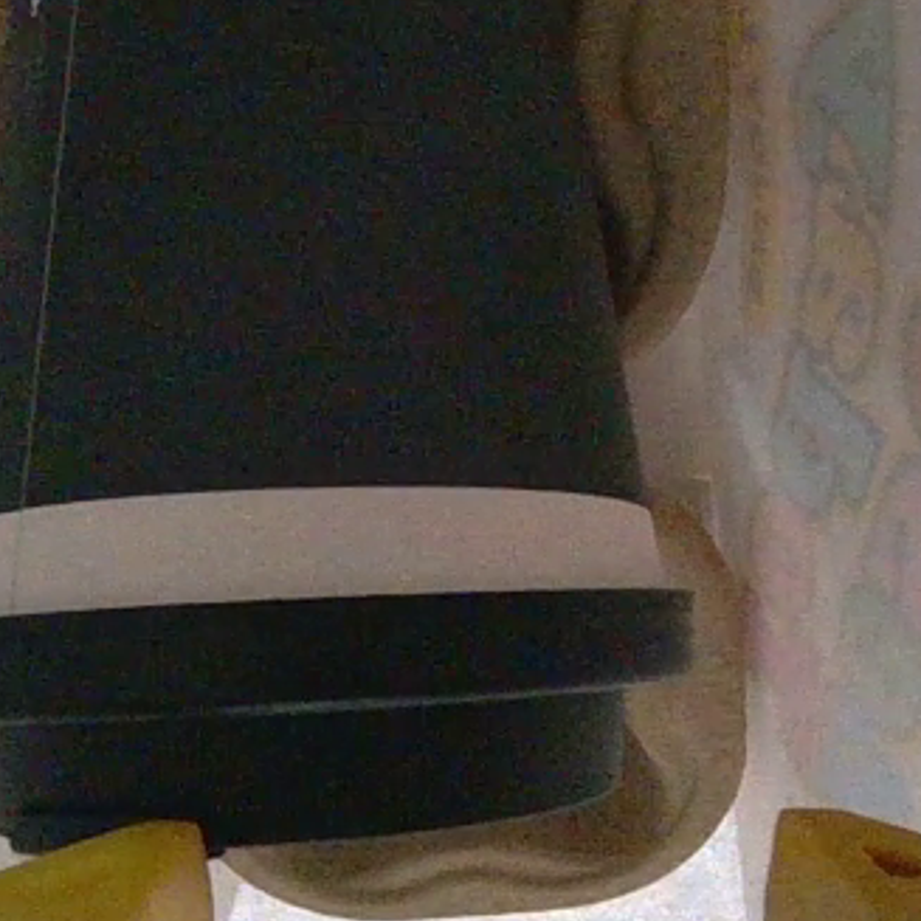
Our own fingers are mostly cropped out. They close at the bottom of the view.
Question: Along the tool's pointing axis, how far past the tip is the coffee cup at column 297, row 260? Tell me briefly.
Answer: 1.1 inches in the pointing direction.

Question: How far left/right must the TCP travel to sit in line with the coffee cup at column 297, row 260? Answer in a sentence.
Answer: That's 0.6 inches to the left.

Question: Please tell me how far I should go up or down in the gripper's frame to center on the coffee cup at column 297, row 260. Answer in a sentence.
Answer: Moving 1.8 inches up aligns it.

